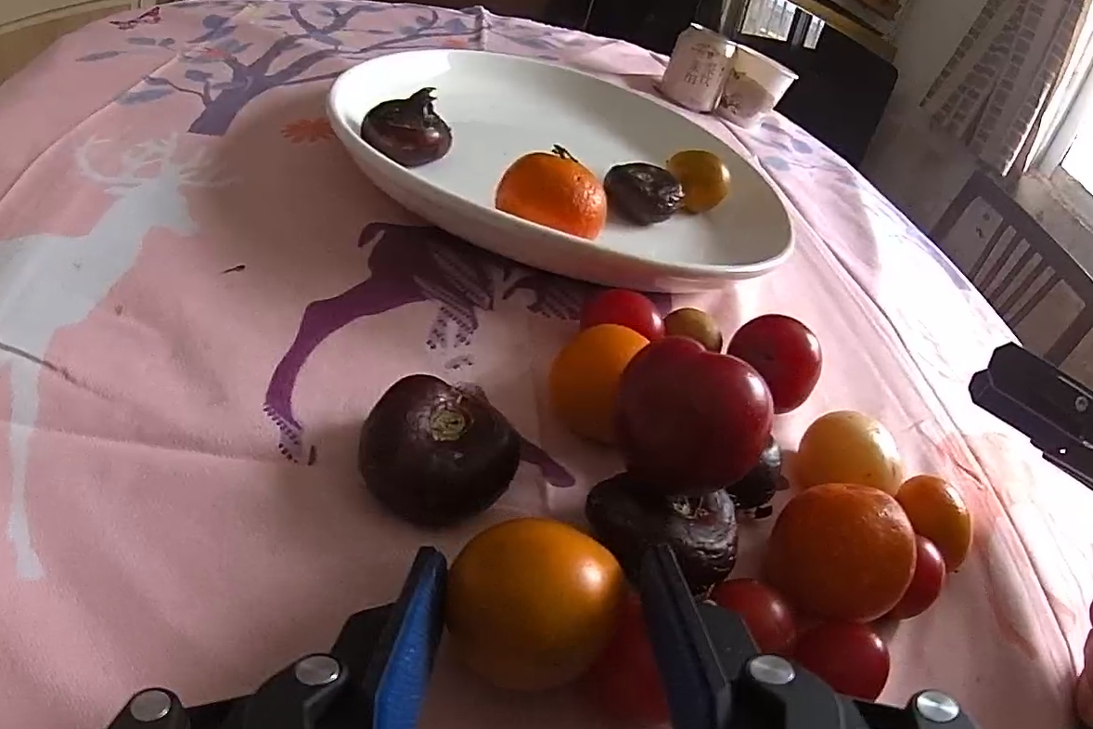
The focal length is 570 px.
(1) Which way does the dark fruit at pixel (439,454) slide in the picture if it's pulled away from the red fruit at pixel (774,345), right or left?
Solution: left
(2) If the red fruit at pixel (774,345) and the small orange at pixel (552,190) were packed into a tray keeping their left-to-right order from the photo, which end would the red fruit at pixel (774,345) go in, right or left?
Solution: right
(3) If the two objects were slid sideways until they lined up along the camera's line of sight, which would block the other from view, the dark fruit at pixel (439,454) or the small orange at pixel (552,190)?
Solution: the dark fruit
